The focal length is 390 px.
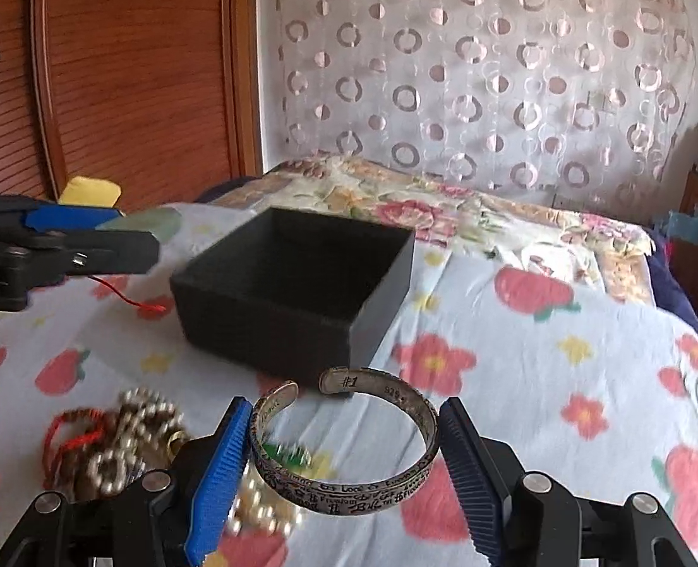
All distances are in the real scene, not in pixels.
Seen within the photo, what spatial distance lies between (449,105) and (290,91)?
92.1 centimetres

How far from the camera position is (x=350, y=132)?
210.2 cm

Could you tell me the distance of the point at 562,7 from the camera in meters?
1.31

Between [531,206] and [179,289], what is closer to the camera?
[179,289]

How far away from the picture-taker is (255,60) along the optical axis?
2009 mm

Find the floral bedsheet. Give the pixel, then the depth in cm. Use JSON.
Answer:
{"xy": [570, 389], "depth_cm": 22.2}

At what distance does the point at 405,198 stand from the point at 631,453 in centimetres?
114.1

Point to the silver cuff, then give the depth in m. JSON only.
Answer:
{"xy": [349, 446], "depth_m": 0.194}

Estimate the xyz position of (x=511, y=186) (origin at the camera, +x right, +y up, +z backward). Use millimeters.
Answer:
(864, 527, -1914)

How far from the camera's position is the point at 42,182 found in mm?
691

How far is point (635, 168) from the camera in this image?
1.52 metres

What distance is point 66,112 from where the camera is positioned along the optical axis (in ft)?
2.21

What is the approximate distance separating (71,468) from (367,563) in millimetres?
151

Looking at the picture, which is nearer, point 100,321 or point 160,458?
point 160,458

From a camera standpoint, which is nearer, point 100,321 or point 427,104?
point 100,321

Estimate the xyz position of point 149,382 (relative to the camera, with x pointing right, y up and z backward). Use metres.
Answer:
(-0.133, -0.064, -0.228)

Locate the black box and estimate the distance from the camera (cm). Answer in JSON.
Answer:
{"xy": [295, 281], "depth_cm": 32.4}

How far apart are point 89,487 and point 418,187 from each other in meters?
1.33

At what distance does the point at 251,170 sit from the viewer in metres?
1.60

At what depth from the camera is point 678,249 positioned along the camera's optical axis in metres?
1.22
